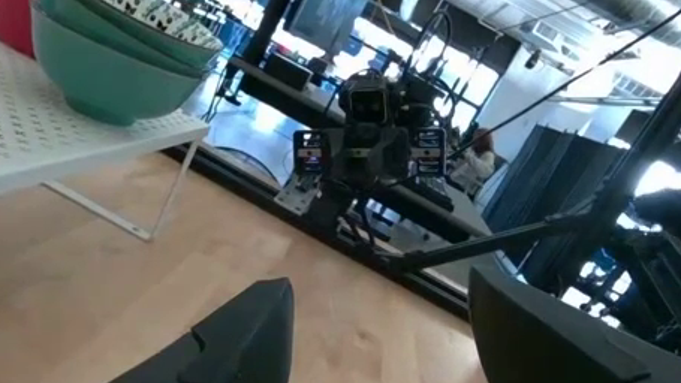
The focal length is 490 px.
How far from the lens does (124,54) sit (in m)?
0.28

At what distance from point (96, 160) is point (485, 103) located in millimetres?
5113

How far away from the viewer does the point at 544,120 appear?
5.17m

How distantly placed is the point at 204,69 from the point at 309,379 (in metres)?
0.27

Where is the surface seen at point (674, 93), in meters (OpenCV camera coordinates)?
(0.479, -0.141, 0.701)

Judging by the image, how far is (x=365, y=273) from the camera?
0.72 meters

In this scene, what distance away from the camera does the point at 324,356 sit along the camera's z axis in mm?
463

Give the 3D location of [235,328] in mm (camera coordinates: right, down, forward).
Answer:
(-16, 21, 75)

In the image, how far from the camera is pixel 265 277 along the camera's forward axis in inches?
21.78

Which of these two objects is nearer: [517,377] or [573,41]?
[517,377]

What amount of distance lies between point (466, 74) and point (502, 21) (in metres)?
0.59

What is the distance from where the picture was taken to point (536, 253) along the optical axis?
0.78 metres

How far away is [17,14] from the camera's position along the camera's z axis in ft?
1.18

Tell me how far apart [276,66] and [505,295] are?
1.17 metres

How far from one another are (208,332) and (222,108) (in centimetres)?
122.6

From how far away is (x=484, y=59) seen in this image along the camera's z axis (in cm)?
493.3

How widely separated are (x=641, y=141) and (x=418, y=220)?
55.9 cm

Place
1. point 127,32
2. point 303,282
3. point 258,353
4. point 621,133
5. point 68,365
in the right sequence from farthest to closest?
1. point 621,133
2. point 303,282
3. point 68,365
4. point 127,32
5. point 258,353

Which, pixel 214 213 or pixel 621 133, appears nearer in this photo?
pixel 214 213

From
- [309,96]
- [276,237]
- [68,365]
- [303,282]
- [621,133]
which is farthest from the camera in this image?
[621,133]

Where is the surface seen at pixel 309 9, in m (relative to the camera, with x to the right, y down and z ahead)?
(-0.079, -0.450, 1.205)

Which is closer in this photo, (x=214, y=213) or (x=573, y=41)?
(x=214, y=213)

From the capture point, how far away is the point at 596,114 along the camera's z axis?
4950 millimetres
